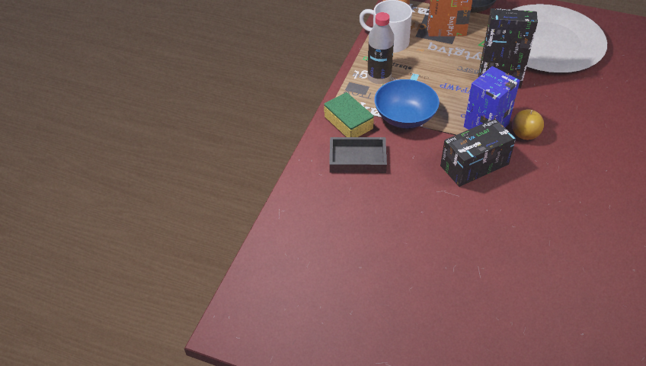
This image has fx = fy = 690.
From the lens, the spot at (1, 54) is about 3.16 metres away.
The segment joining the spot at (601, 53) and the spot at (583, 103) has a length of 0.16 metres.
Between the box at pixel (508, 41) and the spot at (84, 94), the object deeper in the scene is the spot at (84, 94).
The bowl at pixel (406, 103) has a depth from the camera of 1.49 metres.
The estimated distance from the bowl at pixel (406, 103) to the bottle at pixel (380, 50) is 0.13 metres.
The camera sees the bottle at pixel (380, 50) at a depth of 1.48 metres.
